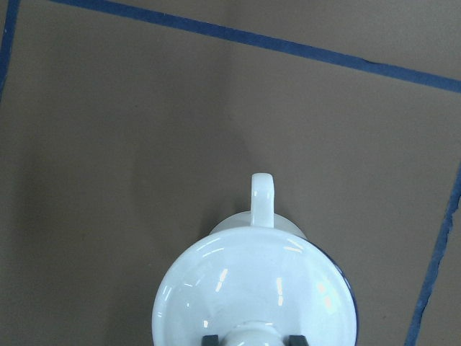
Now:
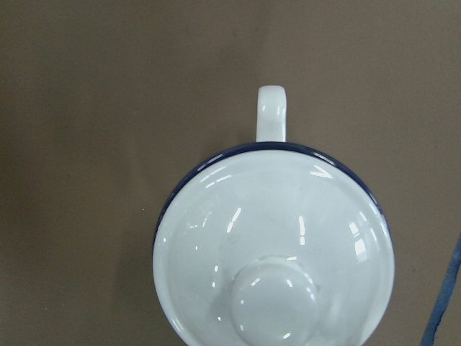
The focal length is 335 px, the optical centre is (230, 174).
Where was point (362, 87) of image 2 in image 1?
[337, 163]
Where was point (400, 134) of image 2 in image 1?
[369, 202]
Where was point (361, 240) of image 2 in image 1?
[330, 313]
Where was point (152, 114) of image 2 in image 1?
[159, 183]
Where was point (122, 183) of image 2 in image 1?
[131, 241]
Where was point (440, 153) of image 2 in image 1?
[402, 218]
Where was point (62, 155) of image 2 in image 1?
[79, 217]
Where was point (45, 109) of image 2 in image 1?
[65, 177]
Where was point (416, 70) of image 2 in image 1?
[381, 150]
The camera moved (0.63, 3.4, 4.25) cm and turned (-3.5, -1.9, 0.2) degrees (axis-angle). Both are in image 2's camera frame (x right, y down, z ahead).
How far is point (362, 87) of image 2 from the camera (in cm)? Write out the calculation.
Same point in image 1: (337, 163)
Lens distortion: small
With the camera's turn undone = (337, 163) rotated by (3.5, 1.9, -0.2) degrees = (350, 142)
Parallax in y = 142 - 87 = 55 px
Pixels from centre = 142 - 174 = -32 px
Depth = (focal length * move down - pixels from centre * move ahead) / parallax = (335 * 3.4 - (-32) * 4.25) / 55 = (1139 - (-136)) / 55 = 1275 / 55 = 23.2 cm
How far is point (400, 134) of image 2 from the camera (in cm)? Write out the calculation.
Same point in image 1: (369, 202)
Lens distortion: small
With the camera's turn undone = (369, 202) rotated by (3.5, 1.9, -0.2) degrees = (382, 181)
Parallax in y = 181 - 134 = 47 px
Pixels from centre = 181 - 174 = 7 px
Depth = (focal length * move down - pixels from centre * move ahead) / parallax = (335 * 3.4 - 7 * 4.25) / 47 = (1139 - 29.75) / 47 = 1109.25 / 47 = 23.6 cm
